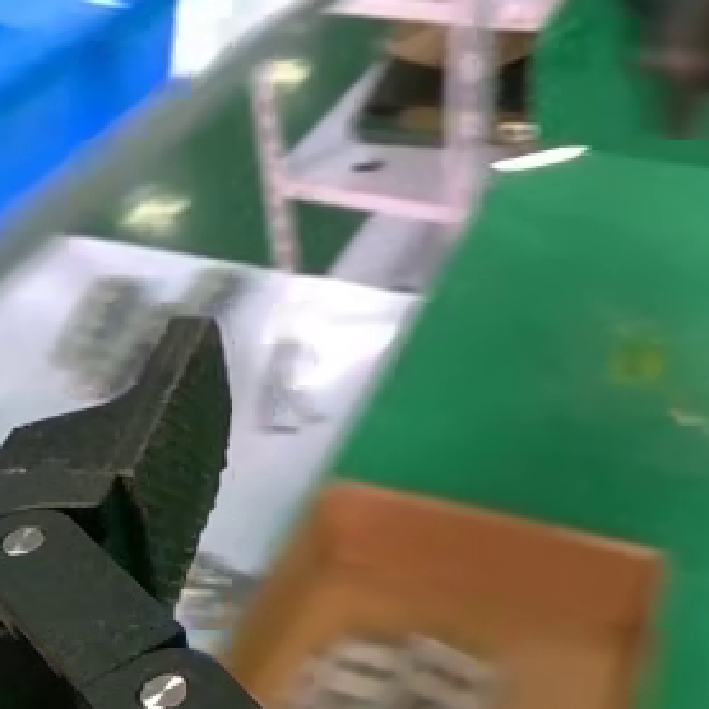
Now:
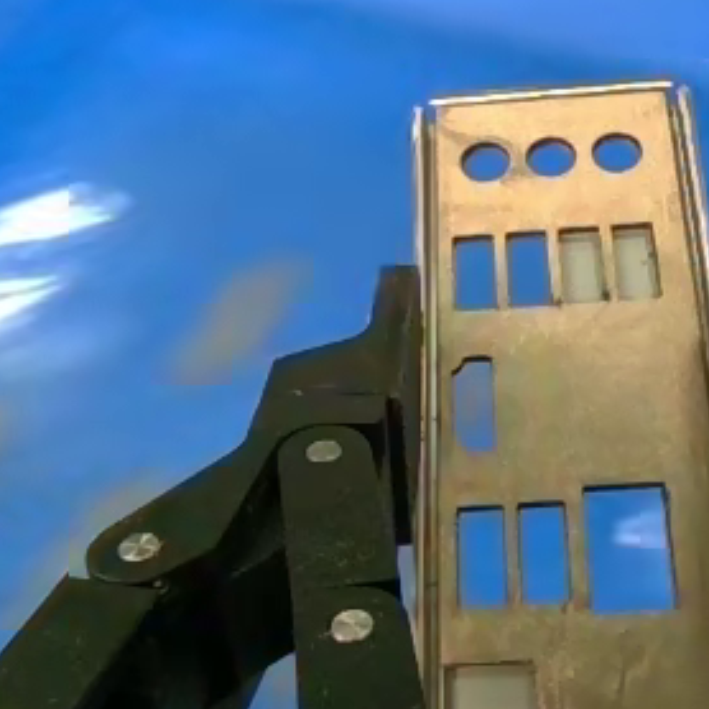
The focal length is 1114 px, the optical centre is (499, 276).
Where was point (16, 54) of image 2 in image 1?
out of view
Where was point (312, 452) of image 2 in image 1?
on the gripper
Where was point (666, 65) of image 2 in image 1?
[2, 17]
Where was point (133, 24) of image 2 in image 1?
out of view
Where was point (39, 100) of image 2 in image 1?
out of view
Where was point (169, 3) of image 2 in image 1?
out of view
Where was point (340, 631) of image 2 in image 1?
on the gripper
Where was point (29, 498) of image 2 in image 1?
out of view
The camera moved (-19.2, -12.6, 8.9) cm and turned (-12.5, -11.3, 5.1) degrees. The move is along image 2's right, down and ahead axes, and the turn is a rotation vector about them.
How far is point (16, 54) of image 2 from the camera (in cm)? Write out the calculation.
Match in image 1: out of view, so can't triangulate
Depth ≈ 39.5 cm
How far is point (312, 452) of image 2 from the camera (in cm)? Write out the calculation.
Match in image 1: it moves with the camera, so can't triangulate
Depth ≈ 11.8 cm
